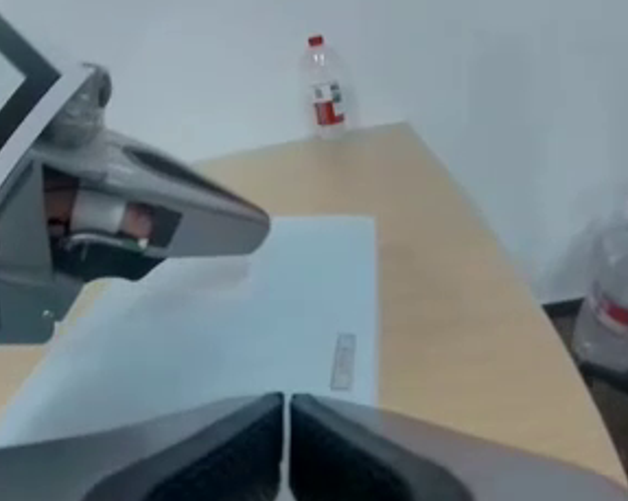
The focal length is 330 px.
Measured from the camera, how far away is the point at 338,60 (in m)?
0.669

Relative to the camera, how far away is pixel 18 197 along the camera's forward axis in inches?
3.43

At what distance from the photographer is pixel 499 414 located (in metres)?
0.185

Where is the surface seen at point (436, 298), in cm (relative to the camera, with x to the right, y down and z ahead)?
(10.7, 4.2, 27.9)

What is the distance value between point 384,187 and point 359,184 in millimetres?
41

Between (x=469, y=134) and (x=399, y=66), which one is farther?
(x=469, y=134)

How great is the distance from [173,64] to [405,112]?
57.8cm

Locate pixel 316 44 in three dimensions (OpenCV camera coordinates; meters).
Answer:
(0.009, -0.438, 0.628)

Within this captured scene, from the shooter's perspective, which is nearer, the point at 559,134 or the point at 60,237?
the point at 60,237

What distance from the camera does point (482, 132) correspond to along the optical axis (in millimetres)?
739

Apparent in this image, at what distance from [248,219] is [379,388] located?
14.7 centimetres

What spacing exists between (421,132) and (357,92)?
18.2 centimetres

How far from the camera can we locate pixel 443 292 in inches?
11.16

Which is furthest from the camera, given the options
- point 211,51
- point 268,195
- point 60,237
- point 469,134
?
point 469,134

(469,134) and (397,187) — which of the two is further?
(469,134)

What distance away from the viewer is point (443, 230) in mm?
357

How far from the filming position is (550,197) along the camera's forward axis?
815 millimetres

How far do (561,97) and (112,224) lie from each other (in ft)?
3.134

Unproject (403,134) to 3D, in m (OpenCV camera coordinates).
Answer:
(0.194, -0.246, 0.669)

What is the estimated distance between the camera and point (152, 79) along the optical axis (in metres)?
0.715

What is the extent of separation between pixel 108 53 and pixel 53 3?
0.230 meters

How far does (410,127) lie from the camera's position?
69.8cm

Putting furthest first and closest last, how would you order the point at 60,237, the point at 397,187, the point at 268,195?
the point at 268,195 → the point at 397,187 → the point at 60,237
